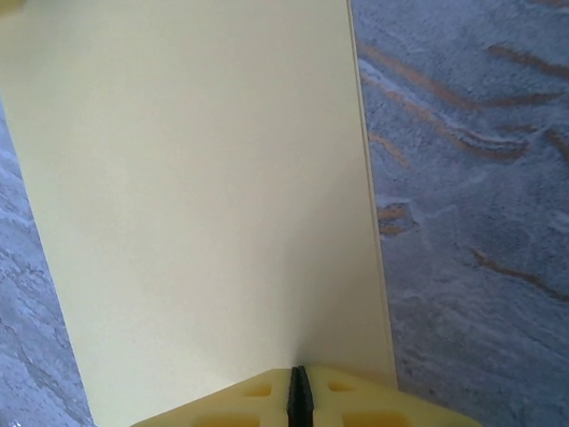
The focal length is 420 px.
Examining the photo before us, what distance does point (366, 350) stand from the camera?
8.3cm

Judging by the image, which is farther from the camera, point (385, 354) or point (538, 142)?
point (385, 354)

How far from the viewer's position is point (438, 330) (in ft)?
0.247

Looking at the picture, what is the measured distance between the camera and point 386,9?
6.6cm

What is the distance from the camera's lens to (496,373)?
0.072 meters

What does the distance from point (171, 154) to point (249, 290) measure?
0.034 meters

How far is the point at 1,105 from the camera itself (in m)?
0.114

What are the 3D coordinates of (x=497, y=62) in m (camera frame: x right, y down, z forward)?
(0.031, -0.022, 0.061)

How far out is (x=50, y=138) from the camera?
10.9cm

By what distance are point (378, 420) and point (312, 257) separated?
0.103ft

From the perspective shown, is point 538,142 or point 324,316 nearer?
point 538,142

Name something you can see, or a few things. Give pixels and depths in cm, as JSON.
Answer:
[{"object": "table", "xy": [492, 184], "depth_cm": 6.5}, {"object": "sheet", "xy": [200, 184], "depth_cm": 9.1}]

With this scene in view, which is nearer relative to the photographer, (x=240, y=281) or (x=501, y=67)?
(x=501, y=67)

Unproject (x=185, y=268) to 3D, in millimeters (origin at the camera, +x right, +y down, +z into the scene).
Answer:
(-23, 13, 99)

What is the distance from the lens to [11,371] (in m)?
0.151

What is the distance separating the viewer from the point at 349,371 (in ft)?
0.283

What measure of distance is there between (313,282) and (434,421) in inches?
1.30

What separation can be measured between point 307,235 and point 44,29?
7.8 cm
